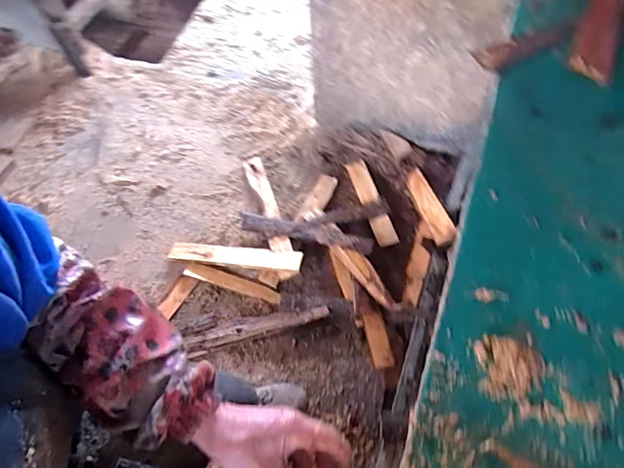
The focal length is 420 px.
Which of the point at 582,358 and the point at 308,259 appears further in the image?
the point at 308,259

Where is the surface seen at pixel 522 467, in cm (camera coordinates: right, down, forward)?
(22.3, 24.7, 44.0)

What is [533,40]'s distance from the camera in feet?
2.530

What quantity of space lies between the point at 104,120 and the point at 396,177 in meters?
1.393

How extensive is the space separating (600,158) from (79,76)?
2.259 metres

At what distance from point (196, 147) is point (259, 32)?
78.8cm

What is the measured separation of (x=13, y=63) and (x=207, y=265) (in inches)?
70.31

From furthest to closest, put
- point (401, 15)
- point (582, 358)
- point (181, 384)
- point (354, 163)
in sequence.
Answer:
point (354, 163), point (401, 15), point (582, 358), point (181, 384)

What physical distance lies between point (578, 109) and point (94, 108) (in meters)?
2.043

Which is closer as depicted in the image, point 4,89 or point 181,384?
point 181,384

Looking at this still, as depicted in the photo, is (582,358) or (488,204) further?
(488,204)

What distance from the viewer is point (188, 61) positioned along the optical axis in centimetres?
215.5

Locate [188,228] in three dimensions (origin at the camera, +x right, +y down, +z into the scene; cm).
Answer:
(-49.2, -2.2, 165.8)

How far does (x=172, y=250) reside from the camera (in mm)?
1581

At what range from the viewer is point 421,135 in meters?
1.613

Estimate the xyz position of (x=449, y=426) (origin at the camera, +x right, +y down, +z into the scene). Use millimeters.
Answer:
(154, 216, 466)

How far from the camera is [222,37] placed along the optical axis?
2.274m

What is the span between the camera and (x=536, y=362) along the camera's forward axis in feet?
1.599

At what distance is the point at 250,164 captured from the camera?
5.852 ft

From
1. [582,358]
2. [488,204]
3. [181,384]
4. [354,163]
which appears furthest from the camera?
[354,163]

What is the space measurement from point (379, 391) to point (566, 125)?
3.090 ft

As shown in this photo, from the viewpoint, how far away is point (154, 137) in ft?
6.303

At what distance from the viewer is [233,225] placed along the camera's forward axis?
164.5 cm
